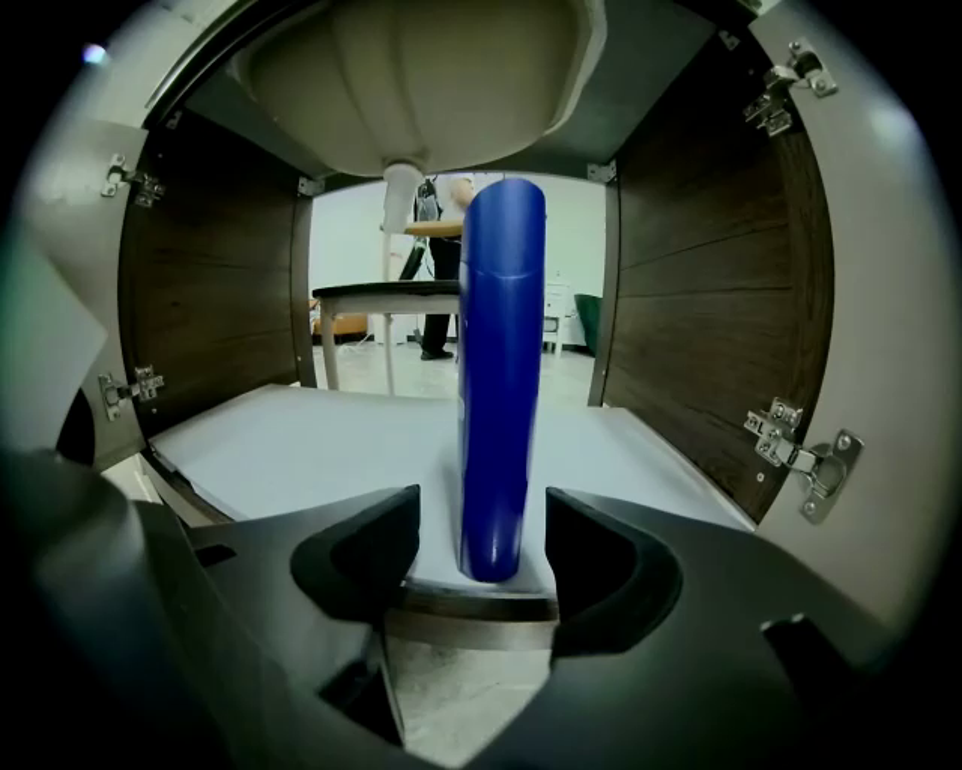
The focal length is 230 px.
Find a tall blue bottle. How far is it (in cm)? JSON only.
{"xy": [502, 244], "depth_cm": 7.3}
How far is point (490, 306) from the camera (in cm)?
8.2
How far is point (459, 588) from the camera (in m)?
0.098
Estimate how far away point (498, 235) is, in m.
0.072
